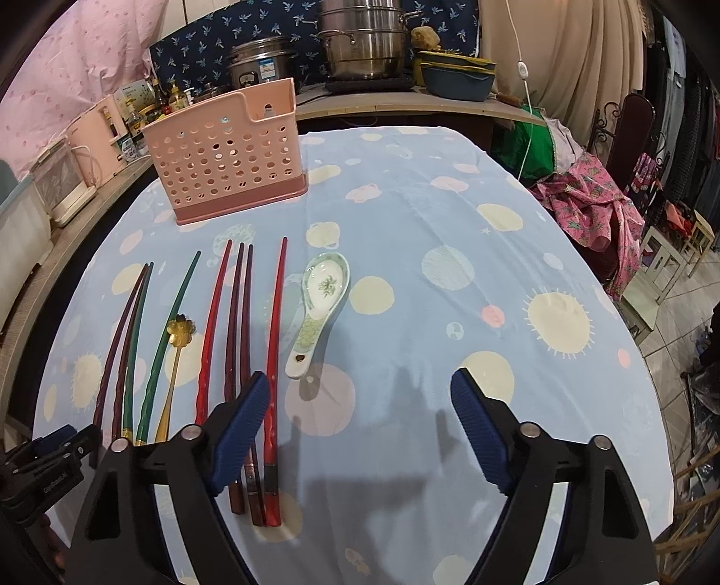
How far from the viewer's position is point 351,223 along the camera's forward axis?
272 mm

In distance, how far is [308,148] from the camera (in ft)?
1.392

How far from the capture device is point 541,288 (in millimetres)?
209

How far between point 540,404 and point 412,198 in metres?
0.245

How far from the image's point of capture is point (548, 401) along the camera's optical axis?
0.150 m

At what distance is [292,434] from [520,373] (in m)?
0.155

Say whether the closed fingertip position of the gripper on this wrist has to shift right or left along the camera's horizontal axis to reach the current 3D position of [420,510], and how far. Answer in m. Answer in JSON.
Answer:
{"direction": "right", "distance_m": 0.032}

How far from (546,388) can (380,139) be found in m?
0.455

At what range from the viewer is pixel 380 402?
16.3 centimetres

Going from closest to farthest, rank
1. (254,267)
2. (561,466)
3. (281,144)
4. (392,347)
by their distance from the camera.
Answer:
(561,466) < (392,347) < (254,267) < (281,144)

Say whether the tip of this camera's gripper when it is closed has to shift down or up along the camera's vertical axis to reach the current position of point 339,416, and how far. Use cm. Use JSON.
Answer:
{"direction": "down", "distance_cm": 3.2}

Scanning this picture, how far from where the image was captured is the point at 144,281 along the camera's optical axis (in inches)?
9.66

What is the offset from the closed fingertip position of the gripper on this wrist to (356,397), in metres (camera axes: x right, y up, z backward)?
(-0.004, -0.022, -0.037)

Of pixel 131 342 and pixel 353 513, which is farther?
pixel 131 342

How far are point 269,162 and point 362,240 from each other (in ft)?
0.504

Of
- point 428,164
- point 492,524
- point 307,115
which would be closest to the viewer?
point 492,524

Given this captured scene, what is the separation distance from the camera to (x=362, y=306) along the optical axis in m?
0.209

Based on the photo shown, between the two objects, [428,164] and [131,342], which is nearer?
[131,342]

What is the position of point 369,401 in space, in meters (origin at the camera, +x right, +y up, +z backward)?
(0.005, -0.061, -0.164)

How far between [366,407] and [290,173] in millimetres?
275

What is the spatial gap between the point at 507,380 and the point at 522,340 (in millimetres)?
36

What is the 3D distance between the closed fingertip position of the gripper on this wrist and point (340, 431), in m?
0.049

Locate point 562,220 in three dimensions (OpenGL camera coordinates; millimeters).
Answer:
(627, 256, -680)

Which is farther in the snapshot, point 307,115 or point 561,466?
point 307,115

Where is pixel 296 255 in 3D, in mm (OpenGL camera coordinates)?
(-60, 43, -248)

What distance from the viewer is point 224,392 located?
167 mm

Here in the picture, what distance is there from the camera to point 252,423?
0.089 meters
